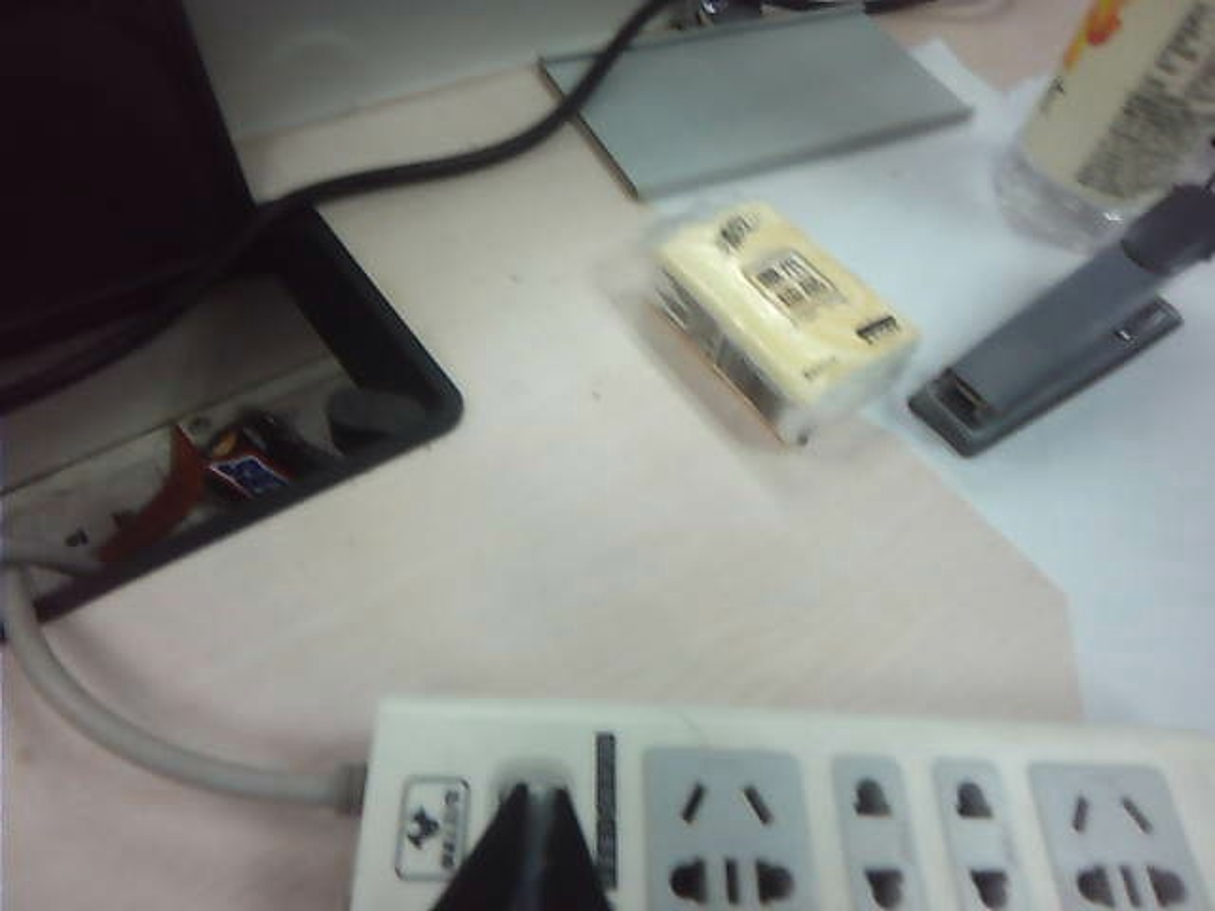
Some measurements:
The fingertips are 0.117 meters off the table.
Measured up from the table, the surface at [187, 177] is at 0.023 meters.
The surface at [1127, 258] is 0.047 meters above the table.
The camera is 0.217 meters above the table.
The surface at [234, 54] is 0.030 meters above the table.
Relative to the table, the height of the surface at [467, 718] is 0.035 meters.
